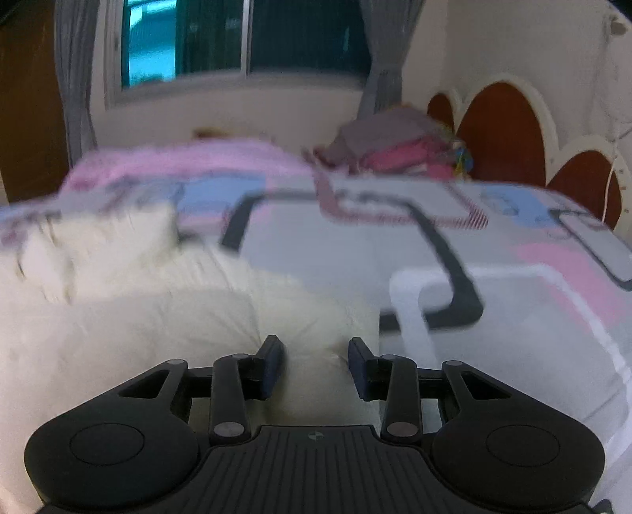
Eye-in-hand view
Give me the depth of the bed cover at (494, 316). A rough figure will do. Don't use digits.
=> two hundred twenty-seven millimetres
Is the point at (457, 242) further back in the scene than the point at (279, 130)? Reply YES or NO.
=> NO
Taking depth into account, what's the distance between the point at (279, 130) and the bed cover at (494, 316)? A rough figure will do. Don't use digits.
=> one thousand six hundred twenty-seven millimetres
the point at (365, 21) or the point at (185, 307) nearer to camera
=> the point at (185, 307)
